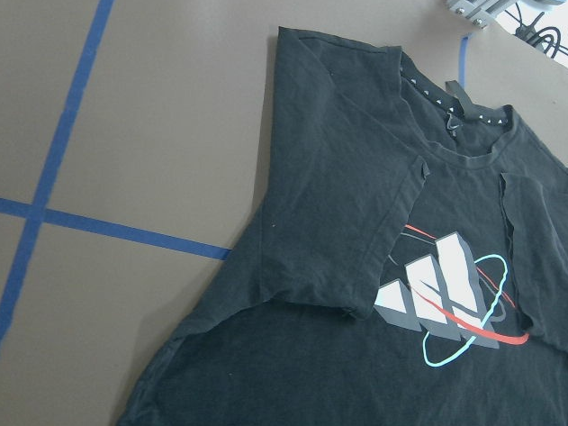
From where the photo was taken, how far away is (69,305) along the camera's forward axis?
0.928 feet

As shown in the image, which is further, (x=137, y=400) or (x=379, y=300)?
(x=379, y=300)

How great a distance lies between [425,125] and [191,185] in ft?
0.923

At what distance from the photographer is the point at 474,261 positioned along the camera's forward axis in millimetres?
458

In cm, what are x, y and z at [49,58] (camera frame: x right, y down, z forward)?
(-17.6, -11.6, 31.4)

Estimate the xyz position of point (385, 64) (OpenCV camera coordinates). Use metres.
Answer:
(0.112, -0.164, 0.461)

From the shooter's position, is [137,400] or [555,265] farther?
[555,265]

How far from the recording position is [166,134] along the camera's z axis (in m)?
0.341

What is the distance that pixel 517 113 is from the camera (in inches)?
21.36

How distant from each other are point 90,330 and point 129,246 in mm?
63

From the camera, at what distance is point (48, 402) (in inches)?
10.43

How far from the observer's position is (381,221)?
40.9 centimetres

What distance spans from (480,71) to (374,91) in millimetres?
191

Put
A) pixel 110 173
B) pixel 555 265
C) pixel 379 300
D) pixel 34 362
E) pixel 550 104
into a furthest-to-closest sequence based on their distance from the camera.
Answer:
1. pixel 550 104
2. pixel 555 265
3. pixel 379 300
4. pixel 110 173
5. pixel 34 362

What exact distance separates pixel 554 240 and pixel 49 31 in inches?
22.40

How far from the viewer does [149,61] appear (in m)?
0.349

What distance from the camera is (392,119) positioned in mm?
454

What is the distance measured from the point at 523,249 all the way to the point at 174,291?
406 millimetres

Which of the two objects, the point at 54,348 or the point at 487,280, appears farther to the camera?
the point at 487,280

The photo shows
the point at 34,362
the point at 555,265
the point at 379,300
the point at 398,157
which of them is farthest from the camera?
the point at 555,265

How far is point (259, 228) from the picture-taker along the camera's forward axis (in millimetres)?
351

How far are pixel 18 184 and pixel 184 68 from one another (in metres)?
0.161

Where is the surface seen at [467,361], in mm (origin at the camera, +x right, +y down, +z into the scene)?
(184, 149, 418)
